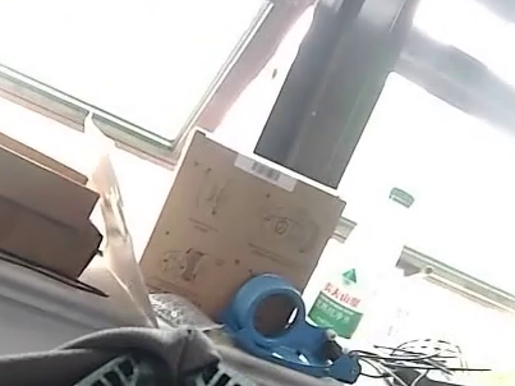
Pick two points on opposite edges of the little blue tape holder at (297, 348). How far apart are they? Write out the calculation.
True span ≈ 14.9 cm
Opposite edges: (241, 288), (318, 377)
Span in the image = √((318 - 241)² + (377 - 288)²) = 118 px
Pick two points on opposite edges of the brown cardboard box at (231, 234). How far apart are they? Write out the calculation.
True span ≈ 22.2 cm
Opposite edges: (165, 205), (312, 270)
Span in the image = √((312 - 165)² + (270 - 205)²) = 161 px
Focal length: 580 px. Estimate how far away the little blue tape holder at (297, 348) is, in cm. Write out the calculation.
Distance from the camera = focal length · true span / span in the image = 580 · 14.9 / 118 = 73.2 cm
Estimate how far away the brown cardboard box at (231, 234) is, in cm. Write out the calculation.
Distance from the camera = focal length · true span / span in the image = 580 · 22.2 / 161 = 80.0 cm
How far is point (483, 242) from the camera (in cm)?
120.9
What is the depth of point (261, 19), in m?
0.881
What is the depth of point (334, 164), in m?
0.837
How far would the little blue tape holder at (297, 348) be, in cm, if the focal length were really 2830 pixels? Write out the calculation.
Distance from the camera = focal length · true span / span in the image = 2830 · 14.9 / 118 = 357.3 cm
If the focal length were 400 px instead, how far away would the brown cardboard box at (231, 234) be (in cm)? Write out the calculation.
Distance from the camera = focal length · true span / span in the image = 400 · 22.2 / 161 = 55.2 cm
